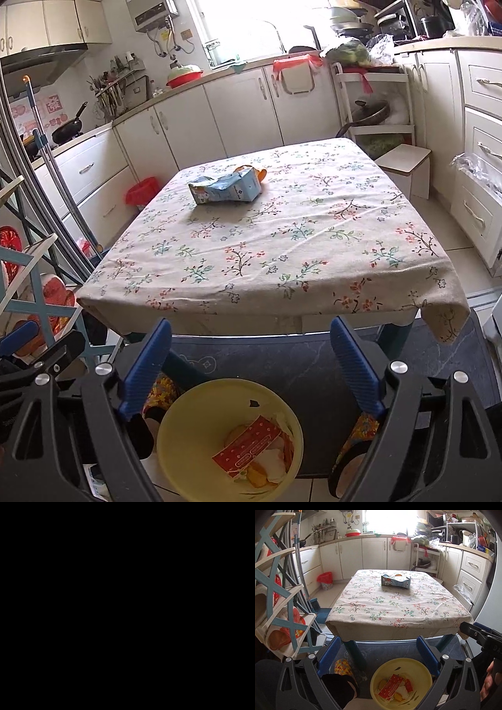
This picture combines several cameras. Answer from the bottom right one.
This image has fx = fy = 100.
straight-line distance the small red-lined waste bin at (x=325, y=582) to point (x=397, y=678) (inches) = 59.4
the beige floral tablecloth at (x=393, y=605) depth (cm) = 28.7
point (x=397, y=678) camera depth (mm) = 397
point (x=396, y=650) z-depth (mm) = 604
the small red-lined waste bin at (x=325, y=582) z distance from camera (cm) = 128.1
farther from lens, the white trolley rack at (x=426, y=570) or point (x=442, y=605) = white trolley rack at (x=426, y=570)
